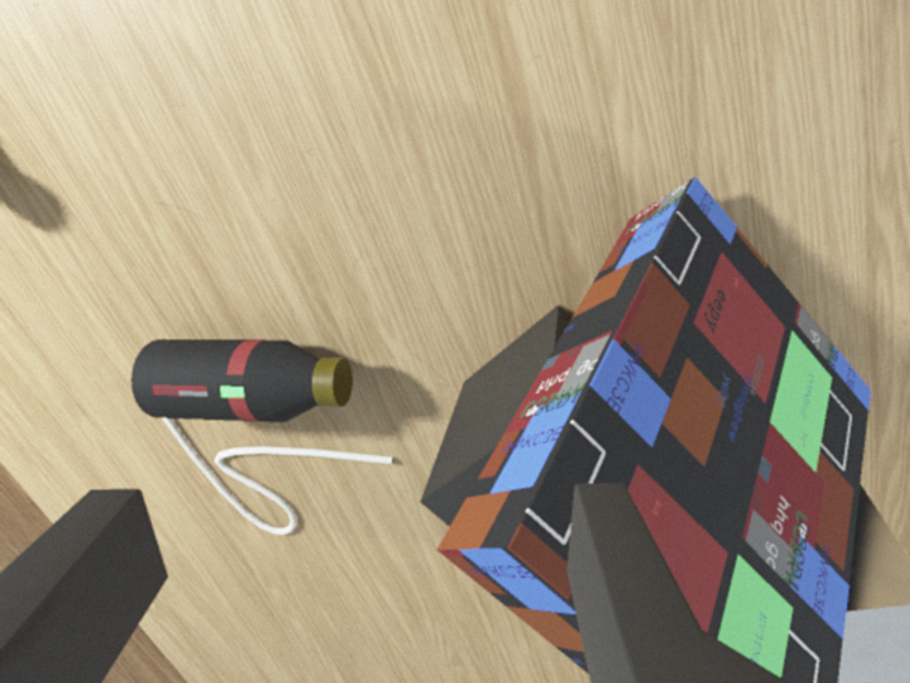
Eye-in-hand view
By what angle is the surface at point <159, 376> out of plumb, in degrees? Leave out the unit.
56

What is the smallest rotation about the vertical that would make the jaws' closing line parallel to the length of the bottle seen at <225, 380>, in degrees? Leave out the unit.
4

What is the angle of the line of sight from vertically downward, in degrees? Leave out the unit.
29

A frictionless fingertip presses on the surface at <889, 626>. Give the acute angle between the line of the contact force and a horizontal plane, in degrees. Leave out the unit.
90

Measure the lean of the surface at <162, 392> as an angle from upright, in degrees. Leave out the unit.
79

